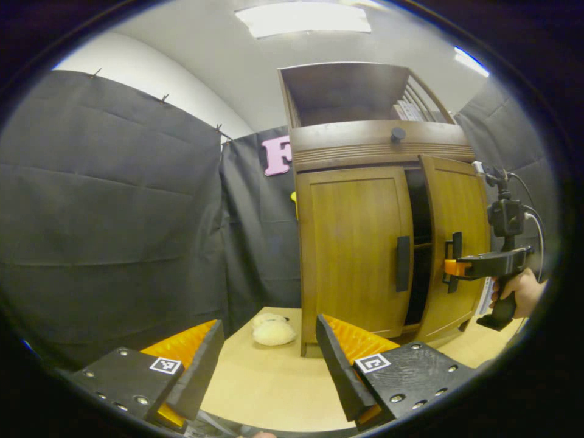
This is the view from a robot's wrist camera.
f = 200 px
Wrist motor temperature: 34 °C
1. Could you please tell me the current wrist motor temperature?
The wrist motor temperature is 34 °C.
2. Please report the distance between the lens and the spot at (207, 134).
about 124.0cm
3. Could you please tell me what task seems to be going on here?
Opening or closing a cabinet door
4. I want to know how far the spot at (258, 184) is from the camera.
about 125.1cm
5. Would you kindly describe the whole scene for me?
A brown wooden cabinet stands on a light wood-coloured surface, with dark curtains behind it and a pale, rounded object beside it. On the right, a hand holds a black and orange gripper at the cabinet's handle. Two more black and orange gripper fingers reach in from the bottom of the view.
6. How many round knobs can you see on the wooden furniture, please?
One round knob
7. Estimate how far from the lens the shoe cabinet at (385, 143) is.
about 44.5cm
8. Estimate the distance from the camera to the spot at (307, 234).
about 46.2cm
